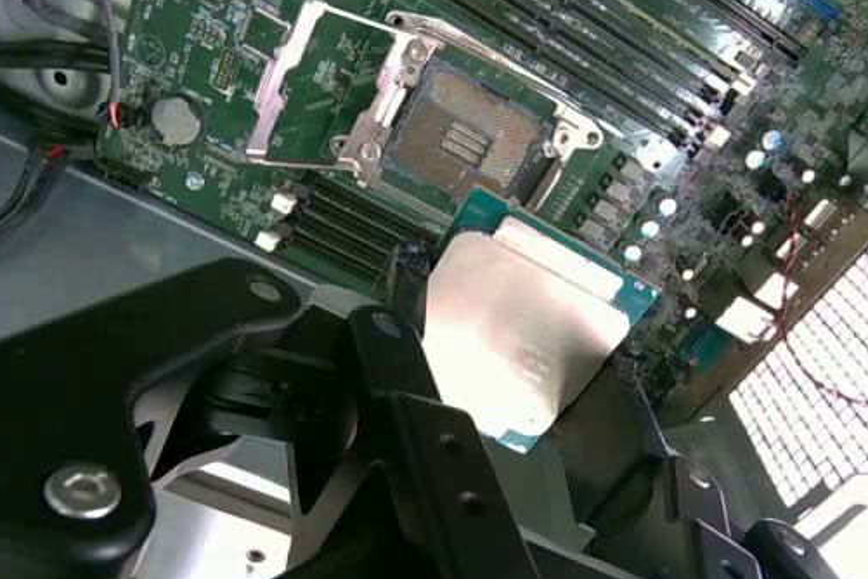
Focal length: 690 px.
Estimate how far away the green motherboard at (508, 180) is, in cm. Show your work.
True size ~ 32.0 cm
Edges: (122, 180), (848, 180)
Size in pixels = 848 - 122 = 726 px
Distance from the camera = focal length * true size / size in pixels = 690 * 32.0 / 726 = 30.4 cm
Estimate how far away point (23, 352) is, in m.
0.073
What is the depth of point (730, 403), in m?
0.326
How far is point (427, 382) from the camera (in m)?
0.102
